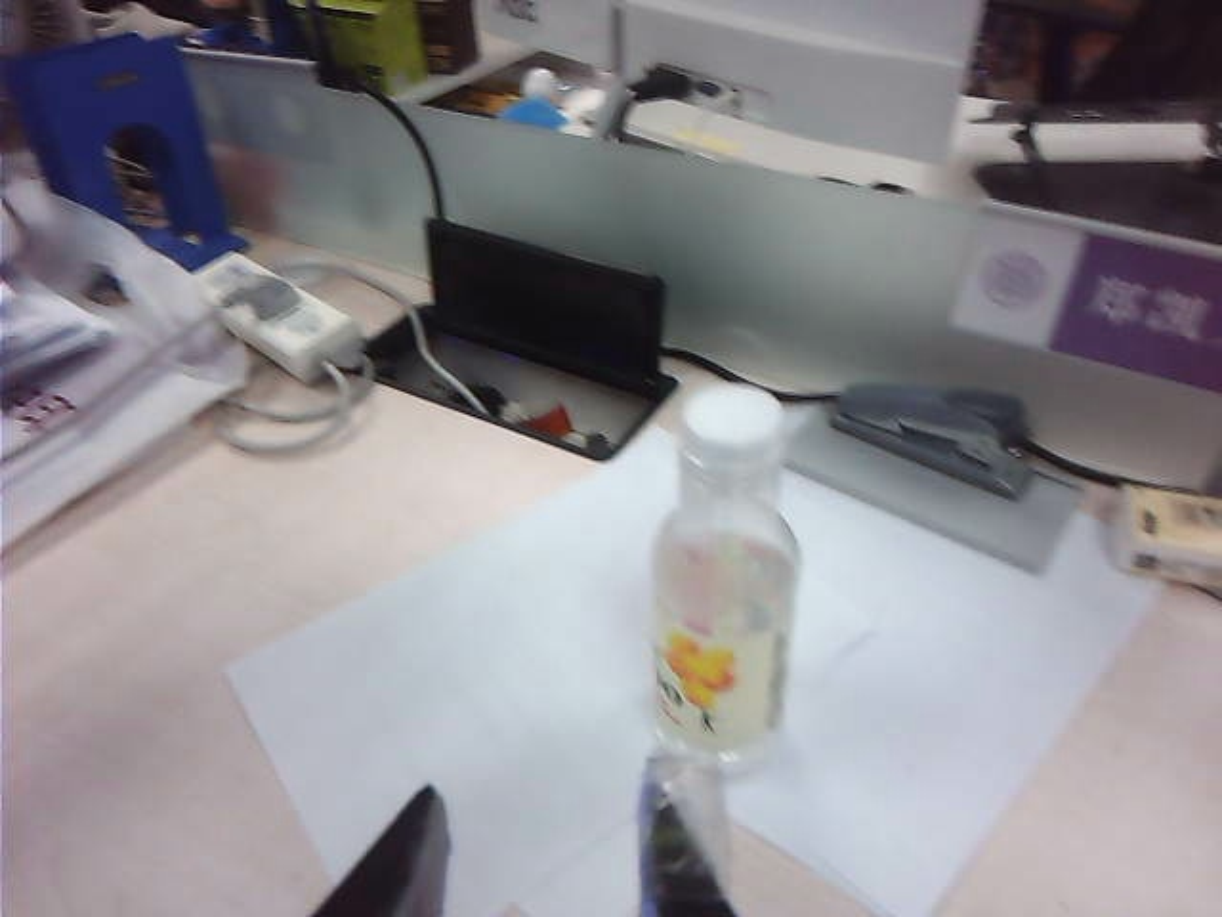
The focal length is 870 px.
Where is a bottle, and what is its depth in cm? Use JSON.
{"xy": [728, 549], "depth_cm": 34.3}
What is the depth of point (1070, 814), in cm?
40.5
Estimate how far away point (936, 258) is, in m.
0.552
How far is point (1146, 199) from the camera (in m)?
0.720
